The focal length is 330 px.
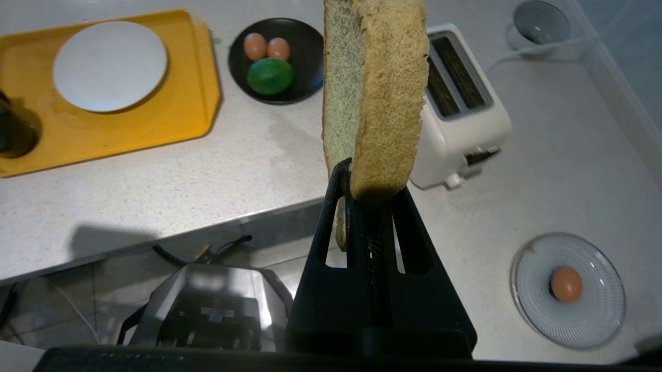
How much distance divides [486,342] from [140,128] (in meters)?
0.718

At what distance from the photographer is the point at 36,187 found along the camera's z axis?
0.573 m

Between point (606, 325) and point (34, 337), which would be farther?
point (34, 337)

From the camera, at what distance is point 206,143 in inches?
24.35

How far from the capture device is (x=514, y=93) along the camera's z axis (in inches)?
27.46

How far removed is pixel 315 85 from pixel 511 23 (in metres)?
0.444

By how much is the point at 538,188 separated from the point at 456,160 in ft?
0.827

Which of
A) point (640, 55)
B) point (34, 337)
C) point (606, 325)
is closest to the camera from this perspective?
point (606, 325)

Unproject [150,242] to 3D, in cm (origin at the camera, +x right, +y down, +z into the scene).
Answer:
(-31.0, 9.6, 55.7)

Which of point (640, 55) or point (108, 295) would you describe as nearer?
point (640, 55)

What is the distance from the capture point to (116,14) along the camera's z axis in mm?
691

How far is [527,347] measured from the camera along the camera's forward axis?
0.540 m

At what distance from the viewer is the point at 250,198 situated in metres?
0.591

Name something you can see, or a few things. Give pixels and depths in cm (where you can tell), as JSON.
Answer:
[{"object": "toaster", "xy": [457, 104], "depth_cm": 48.6}, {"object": "bread", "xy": [375, 98]}]

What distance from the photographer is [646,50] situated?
0.629 metres

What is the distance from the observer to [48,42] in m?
0.659

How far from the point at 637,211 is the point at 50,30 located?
1201 millimetres

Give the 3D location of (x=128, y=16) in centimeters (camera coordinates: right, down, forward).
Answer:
(-43.2, -35.7, 69.2)
